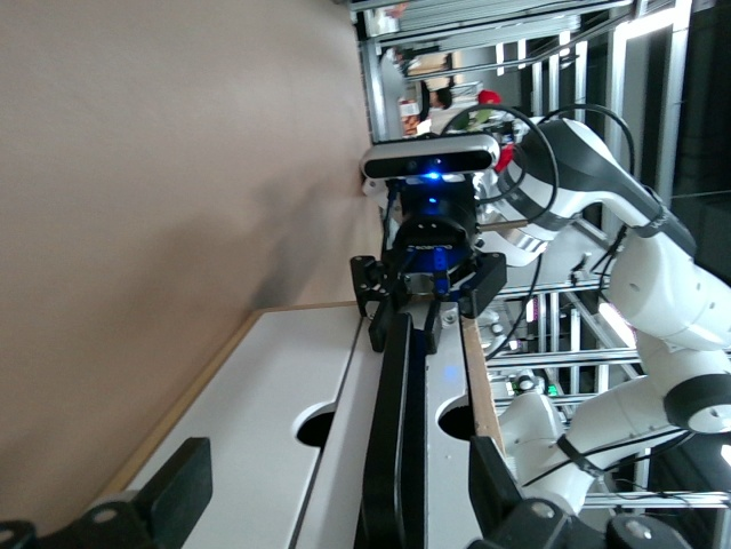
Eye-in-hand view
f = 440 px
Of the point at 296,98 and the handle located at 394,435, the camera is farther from the point at 296,98.
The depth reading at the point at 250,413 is 288 millimeters.
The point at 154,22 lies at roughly 317 millimeters from the camera.
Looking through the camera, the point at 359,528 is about 195 millimeters away.
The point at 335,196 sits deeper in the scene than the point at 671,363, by 234 millimeters.
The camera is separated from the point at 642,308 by 557 millimeters.
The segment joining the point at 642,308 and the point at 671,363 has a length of 127 millimeters.
